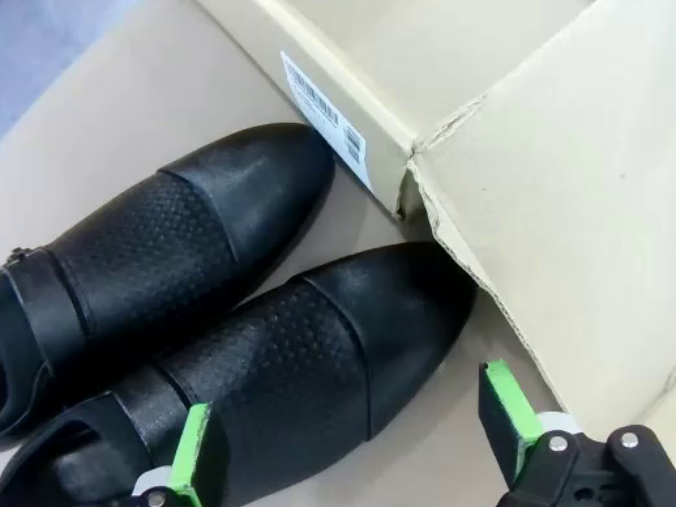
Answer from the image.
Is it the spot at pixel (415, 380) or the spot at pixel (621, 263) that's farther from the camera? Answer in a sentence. Ranking the spot at pixel (415, 380) and the spot at pixel (621, 263) by depth, the farther comes out as the spot at pixel (415, 380).
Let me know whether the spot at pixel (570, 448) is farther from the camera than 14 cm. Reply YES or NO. NO
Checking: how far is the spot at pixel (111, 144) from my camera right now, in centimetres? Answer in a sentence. Along the camera's viewing axis, the spot at pixel (111, 144) is 27.6 cm out.
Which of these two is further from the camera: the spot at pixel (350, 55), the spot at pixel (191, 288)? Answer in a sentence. As for the spot at pixel (350, 55) and the spot at pixel (191, 288), the farther away is the spot at pixel (350, 55).
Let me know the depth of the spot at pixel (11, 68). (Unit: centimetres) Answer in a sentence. The depth at the spot at pixel (11, 68) is 133.4 cm.
